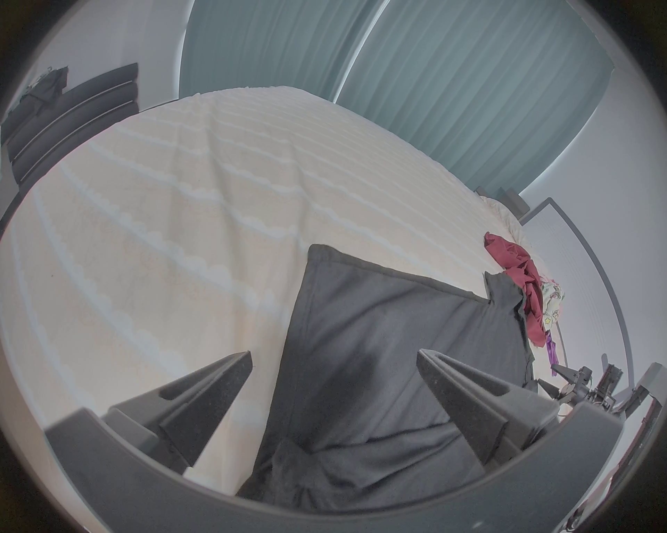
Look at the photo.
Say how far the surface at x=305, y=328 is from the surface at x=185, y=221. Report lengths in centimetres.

16.4

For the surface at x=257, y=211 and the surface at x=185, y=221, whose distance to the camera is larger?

surface at x=257, y=211

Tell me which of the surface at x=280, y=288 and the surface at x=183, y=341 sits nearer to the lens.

surface at x=183, y=341

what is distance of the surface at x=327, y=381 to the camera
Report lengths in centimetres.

12.5

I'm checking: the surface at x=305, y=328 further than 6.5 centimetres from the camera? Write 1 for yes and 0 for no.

1

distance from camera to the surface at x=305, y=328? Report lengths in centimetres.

14.3

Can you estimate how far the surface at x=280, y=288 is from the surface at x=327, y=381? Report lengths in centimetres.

8.7

